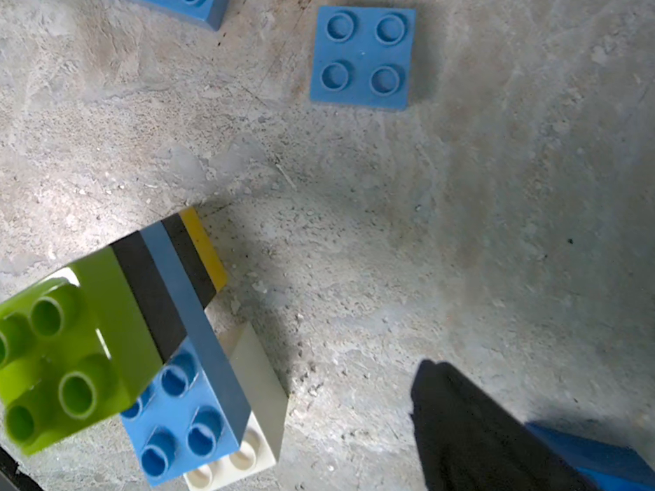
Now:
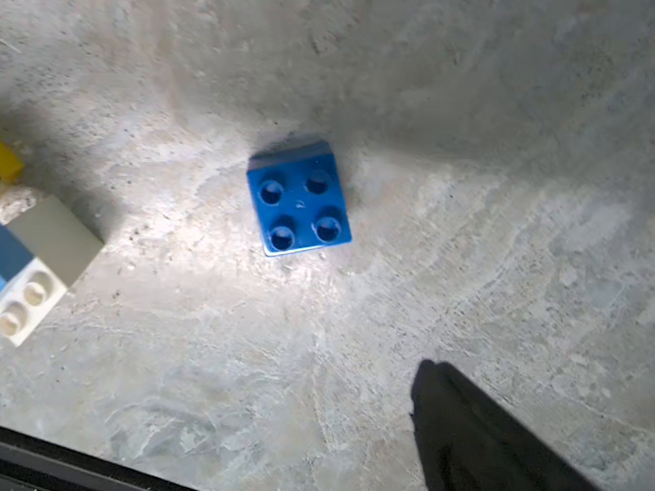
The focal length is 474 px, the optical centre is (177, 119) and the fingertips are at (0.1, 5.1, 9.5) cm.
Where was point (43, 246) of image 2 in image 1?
[255, 400]
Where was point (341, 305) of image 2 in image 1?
out of view
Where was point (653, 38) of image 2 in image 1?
out of view
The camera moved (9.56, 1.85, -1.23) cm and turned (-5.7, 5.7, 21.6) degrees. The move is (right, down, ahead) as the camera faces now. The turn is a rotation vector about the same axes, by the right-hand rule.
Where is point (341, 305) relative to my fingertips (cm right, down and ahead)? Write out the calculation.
In image 1: out of view, so can't triangulate
Depth ≈ 19.6 cm
Right of the camera ≈ 6.7 cm
Down from the camera ≈ 7.2 cm
From the fingertips = (right, down, depth) - fingertips = (6.7, 7.2, 19.6) - (0.1, 5.1, 9.5) = (6.6, 2.1, 10.1) cm
Between the fingers? no
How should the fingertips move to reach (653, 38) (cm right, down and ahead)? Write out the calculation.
In image 1: out of view, so can't triangulate
Depth ≈ 16.5 cm
Right of the camera ≈ 16.6 cm
Down from the camera ≈ -2.6 cm
From the fingertips = (right, down, depth) - fingertips = (16.6, -2.6, 16.5) - (0.1, 5.1, 9.5) = (16.5, -7.7, 7.0) cm
Between the fingers? no
